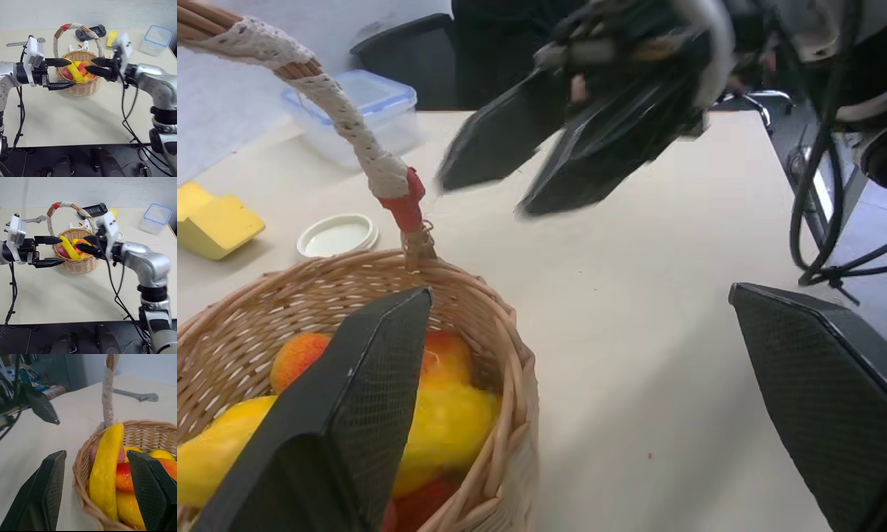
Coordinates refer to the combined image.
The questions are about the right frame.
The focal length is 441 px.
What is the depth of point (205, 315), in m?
0.257
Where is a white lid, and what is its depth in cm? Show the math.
Position in the image: (338, 233)
Opposite edges: (297, 242), (377, 227)
Size in pixels = sqrt((377 - 297)**2 + (242 - 227)**2) = 81 px
True size ~ 8.8 cm
Distance from the camera = focal length * true size / size in pixels = 441 * 8.8 / 81 = 47.9 cm
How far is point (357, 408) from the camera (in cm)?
6.3
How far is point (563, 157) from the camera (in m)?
0.124
